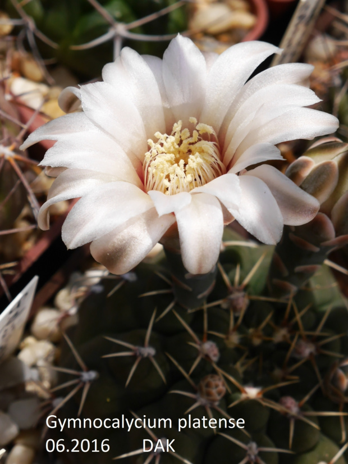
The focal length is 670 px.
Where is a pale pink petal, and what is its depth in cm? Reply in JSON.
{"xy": [288, 127], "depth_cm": 11.1}
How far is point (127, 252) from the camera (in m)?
0.11
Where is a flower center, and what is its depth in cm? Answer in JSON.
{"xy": [182, 159], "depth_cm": 13.2}
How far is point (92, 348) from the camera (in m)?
0.14
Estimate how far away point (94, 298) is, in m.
0.15
